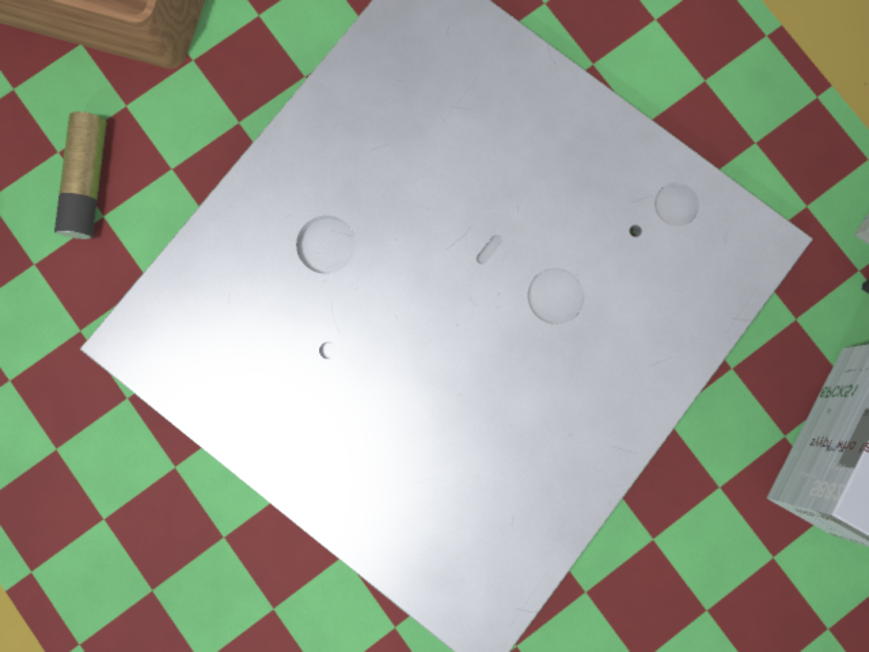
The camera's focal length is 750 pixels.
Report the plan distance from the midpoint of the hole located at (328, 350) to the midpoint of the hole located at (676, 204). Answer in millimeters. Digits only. 155
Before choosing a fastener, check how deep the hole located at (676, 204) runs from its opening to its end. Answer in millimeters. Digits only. 4
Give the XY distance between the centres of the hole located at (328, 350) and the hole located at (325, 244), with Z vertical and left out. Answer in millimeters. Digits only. 43
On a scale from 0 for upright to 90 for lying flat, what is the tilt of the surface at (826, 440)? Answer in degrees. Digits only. 0
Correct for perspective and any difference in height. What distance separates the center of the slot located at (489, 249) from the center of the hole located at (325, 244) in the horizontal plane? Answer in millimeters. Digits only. 67
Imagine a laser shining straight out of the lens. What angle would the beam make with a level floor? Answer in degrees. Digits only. 84
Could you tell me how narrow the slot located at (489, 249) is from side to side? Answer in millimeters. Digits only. 5
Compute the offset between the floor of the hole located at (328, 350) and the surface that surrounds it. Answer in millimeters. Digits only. 4
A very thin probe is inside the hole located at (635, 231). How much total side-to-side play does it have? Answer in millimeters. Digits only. 5
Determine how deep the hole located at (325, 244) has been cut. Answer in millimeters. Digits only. 6
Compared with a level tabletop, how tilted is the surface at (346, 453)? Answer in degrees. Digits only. 0
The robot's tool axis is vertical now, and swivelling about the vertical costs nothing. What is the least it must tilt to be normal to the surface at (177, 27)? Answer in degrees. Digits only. 90
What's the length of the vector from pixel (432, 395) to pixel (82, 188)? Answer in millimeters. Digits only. 165
